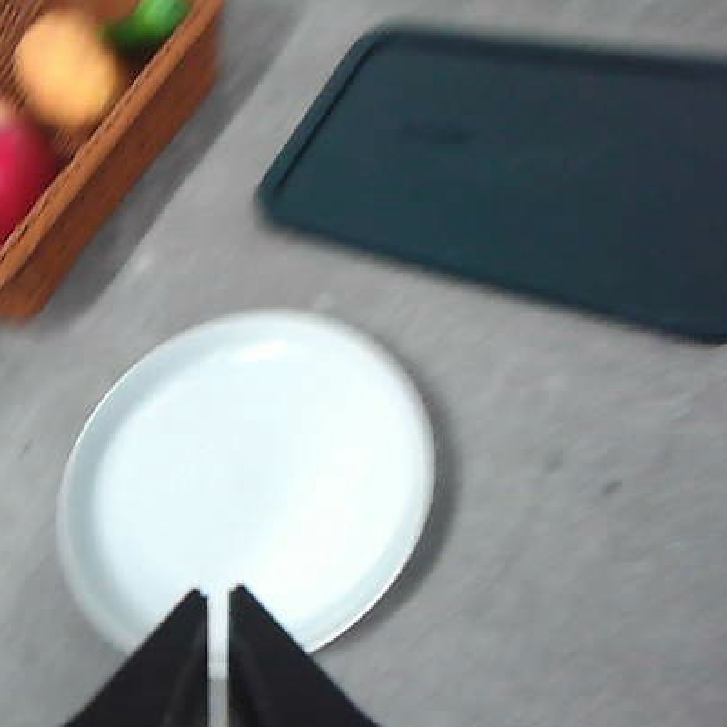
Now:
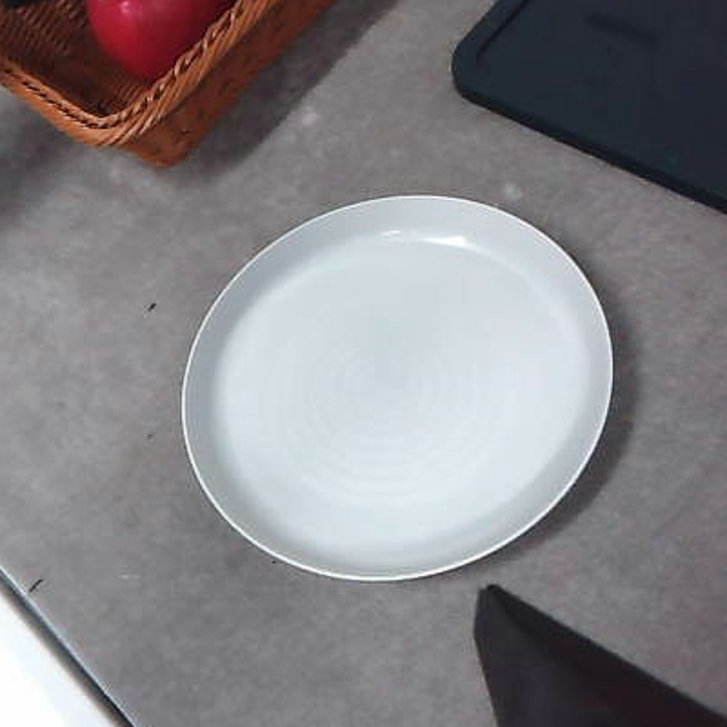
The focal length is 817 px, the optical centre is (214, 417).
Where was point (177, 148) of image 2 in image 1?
[29, 304]
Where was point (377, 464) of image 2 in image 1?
[247, 561]
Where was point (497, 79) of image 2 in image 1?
[298, 206]
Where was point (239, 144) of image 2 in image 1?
[87, 291]
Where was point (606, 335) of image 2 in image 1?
[419, 411]
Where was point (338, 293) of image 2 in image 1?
[192, 410]
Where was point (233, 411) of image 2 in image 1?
[111, 535]
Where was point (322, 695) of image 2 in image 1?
out of view
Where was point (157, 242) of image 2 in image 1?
[24, 389]
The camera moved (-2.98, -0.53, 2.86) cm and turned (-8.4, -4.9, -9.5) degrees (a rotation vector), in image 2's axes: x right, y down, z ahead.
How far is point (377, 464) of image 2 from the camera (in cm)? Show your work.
In image 1: (247, 561)
Lens distortion: small
Without the rotation = (247, 561) rotated by (8.4, 4.9, 9.5) degrees = (302, 450)
Parallax in x = 302 - 377 = -75 px
Pixels from centre = 302 - 214 = 88 px
Depth = (focal length · move right - pixels from centre · move ahead) / parallax = (817 · (-2.98) - 88 · 2.86) / (-75) = (-2434.66 - 251.68) / (-75) = -2686.34 / (-75) = 35.8 cm
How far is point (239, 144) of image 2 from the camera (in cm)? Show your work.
In image 1: (87, 291)
Lens distortion: small
Without the rotation = (87, 291) rotated by (8.4, 4.9, 9.5) degrees = (188, 153)
Parallax in x = 188 - 239 = -51 px
Pixels from centre = 188 - 214 = -26 px
Depth = (focal length · move right - pixels from centre · move ahead) / parallax = (817 · (-2.98) - (-26) · 2.86) / (-51) = (-2434.66 - (-74.36)) / (-51) = -2360.3 / (-51) = 46.3 cm
